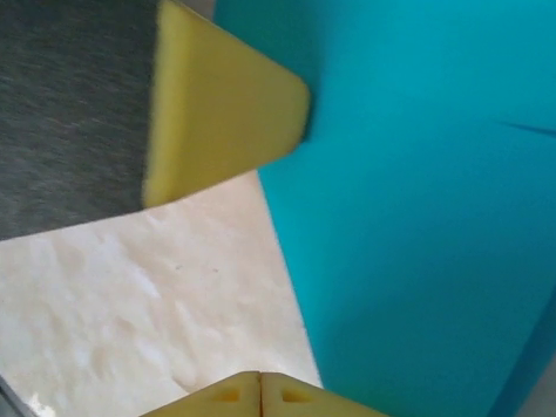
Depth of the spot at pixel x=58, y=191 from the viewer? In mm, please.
Roughly 79mm
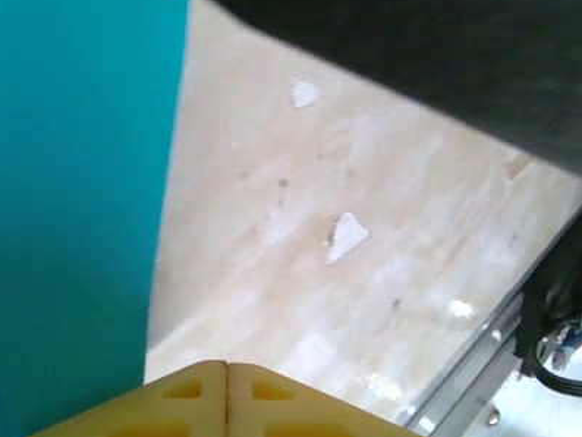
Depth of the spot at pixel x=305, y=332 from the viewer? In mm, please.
Roughly 140mm
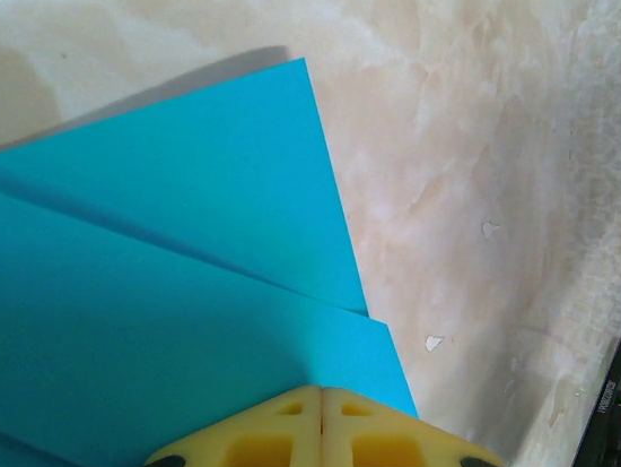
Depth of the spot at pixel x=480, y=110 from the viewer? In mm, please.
Roughly 152mm
